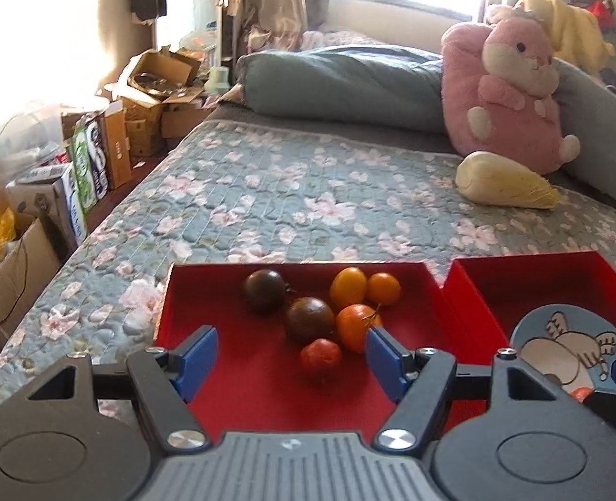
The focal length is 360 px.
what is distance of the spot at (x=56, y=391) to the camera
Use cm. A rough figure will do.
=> 7 cm
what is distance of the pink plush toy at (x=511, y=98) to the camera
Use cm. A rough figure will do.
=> 57 cm
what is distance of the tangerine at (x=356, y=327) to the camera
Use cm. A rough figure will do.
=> 27 cm
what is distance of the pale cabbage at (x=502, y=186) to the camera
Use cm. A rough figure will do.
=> 50 cm
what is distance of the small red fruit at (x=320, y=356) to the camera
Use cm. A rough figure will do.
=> 25 cm
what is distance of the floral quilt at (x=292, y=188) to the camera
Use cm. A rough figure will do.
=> 49 cm
